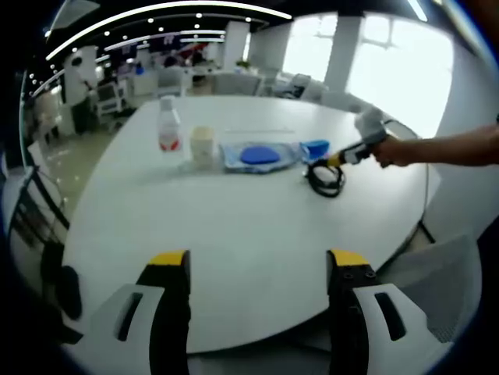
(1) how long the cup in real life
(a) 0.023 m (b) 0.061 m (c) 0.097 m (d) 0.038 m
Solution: c
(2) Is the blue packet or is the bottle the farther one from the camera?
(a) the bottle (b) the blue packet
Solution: b
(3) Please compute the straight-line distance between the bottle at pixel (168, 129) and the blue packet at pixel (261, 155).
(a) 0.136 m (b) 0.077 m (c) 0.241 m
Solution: c
